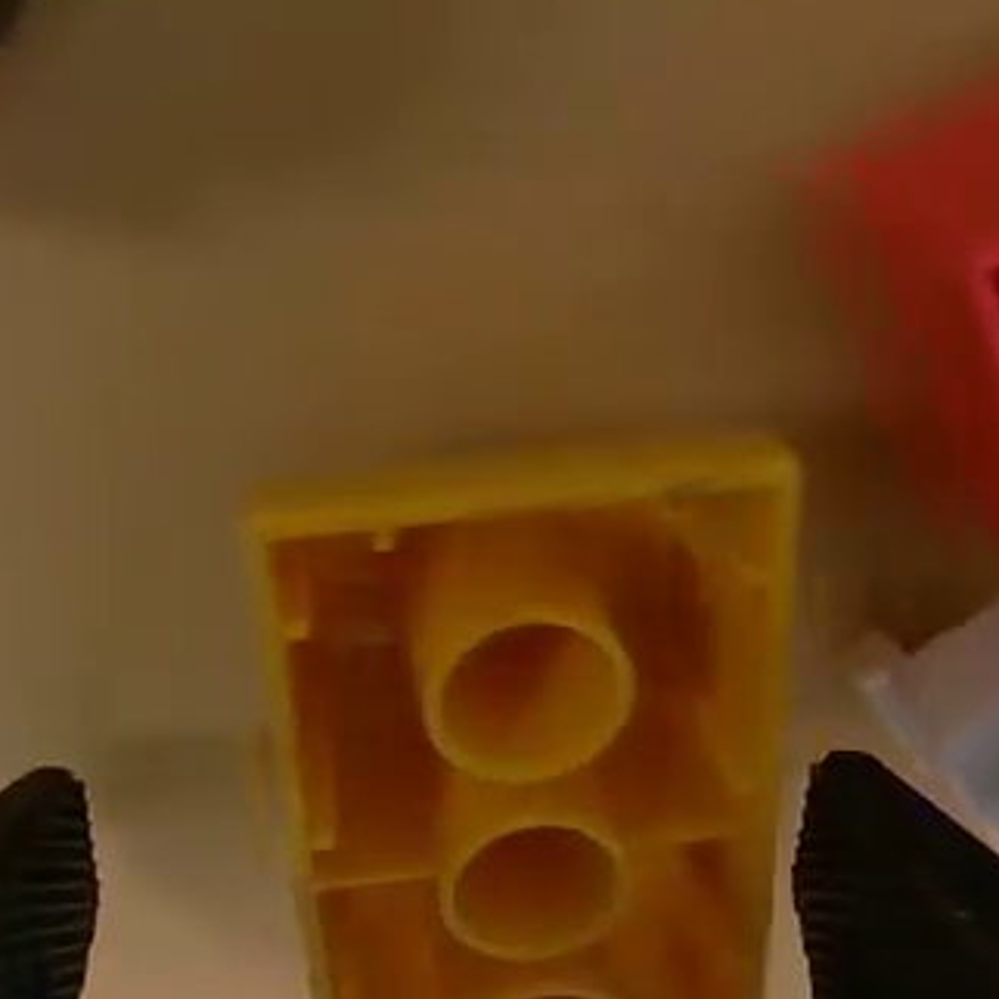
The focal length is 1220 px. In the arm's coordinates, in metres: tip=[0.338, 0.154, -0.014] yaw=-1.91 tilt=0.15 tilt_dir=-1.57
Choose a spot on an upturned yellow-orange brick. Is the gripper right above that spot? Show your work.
Upturned yellow-orange brick: pixel (535, 901)
Spot straight below the gripper: (451, 829)
Offset right in the image ≈ 0.004 m
Offset up in the image ≈ 0.003 m
Image right, in the arm's axes = (cos(yaw), sin(yaw)) = (cos(-1.91), sin(-1.91)) = (-0.333, -0.943)
Image up, in the arm's axes = (-sin(yaw), cos(yaw)) = (0.943, -0.333)
Move = offset right * image right + offset up * image up = 0.004 * (-0.333, -0.943) + 0.003 * (0.943, -0.333) = (0.001, -0.005) m
Goal = tip + move = (0.338, 0.154) + (0.001, -0.005) = (0.339, 0.149) m
Length of the move = sqrt(0.001^2 + (-0.005)^2) = 0.005 m
Lined up (within 0.02 m)? 0.005 < 0.02, so yes
